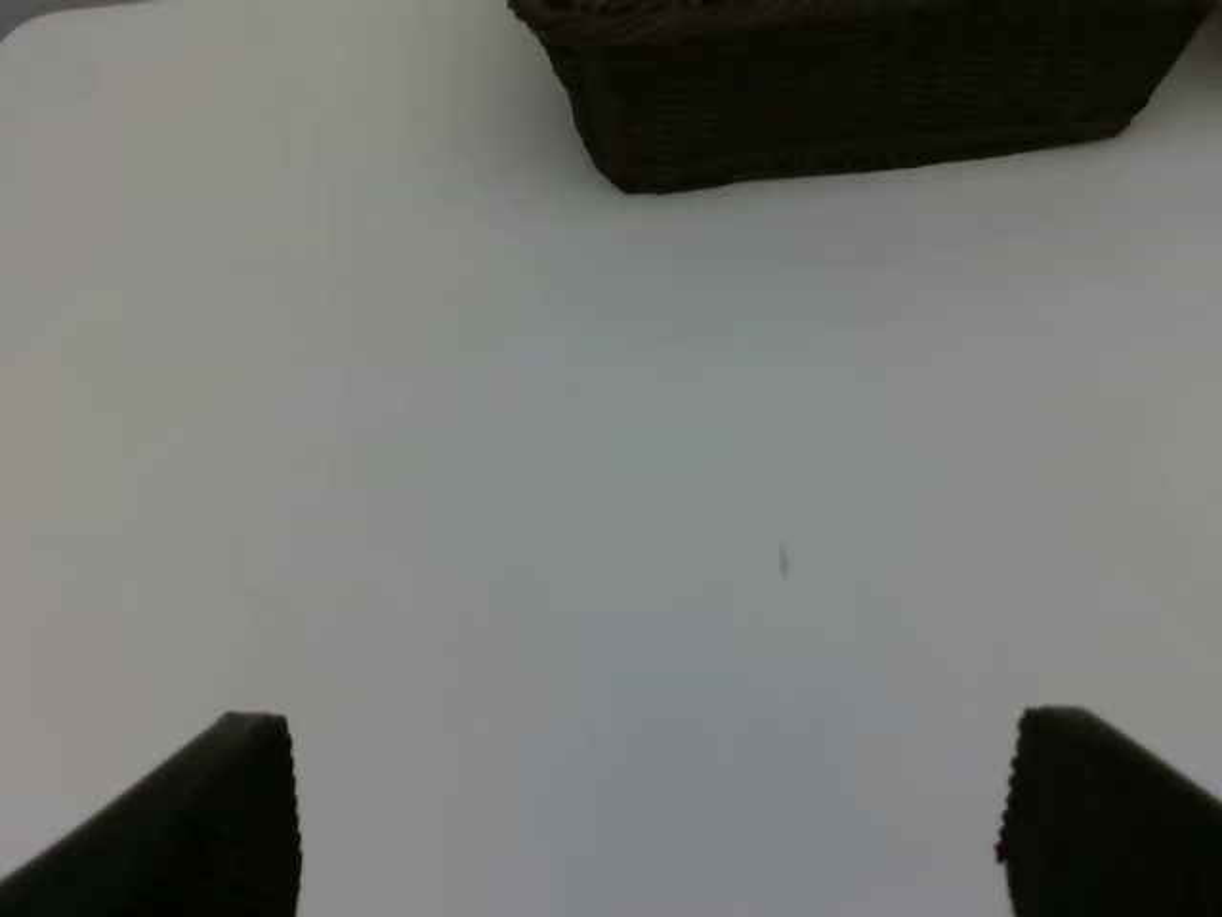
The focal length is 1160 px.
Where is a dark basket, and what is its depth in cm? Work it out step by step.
Pixel: (860, 98)
Endpoints: (568, 97), (1150, 97)
Apparent size = 1150 - 568 = 582 px
Physical size ≈ 24.2 cm
Depth = focal length * physical size / apparent size = 1160 * 24.2 / 582 = 48.2 cm
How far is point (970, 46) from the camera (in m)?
0.444
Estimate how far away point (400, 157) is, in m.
0.516
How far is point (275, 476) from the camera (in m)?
0.418
